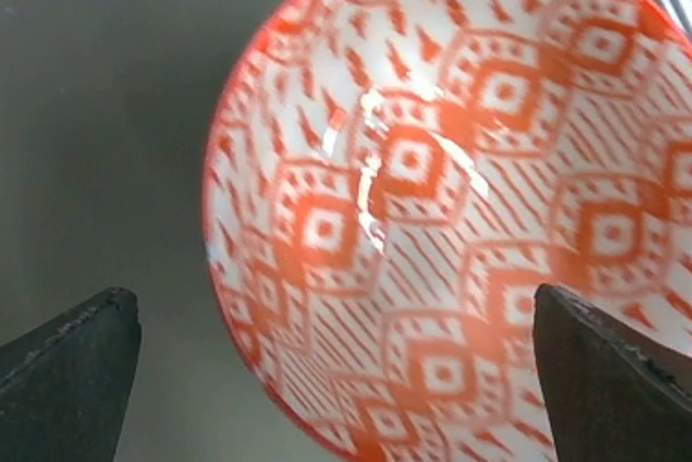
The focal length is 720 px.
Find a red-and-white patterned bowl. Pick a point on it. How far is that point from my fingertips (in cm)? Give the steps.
Where the fingertips would meet: pixel (332, 305), depth ≈ 14.9 cm
Red-and-white patterned bowl: pixel (468, 120), depth ≈ 19.1 cm
Ahead = object depth - fingertip depth = 19.1 - 14.9 = 4.2 cm
Right of the fingertips ≈ 3.6 cm
Down from the fingertips ≈ -4.4 cm
Total distance = √(ahead² + right² + down²) = √(4.2² + 3.6² + (-4.4)²) = 7.1 cm
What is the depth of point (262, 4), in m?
0.247
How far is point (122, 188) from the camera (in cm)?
23.7
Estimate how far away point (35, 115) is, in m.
0.233
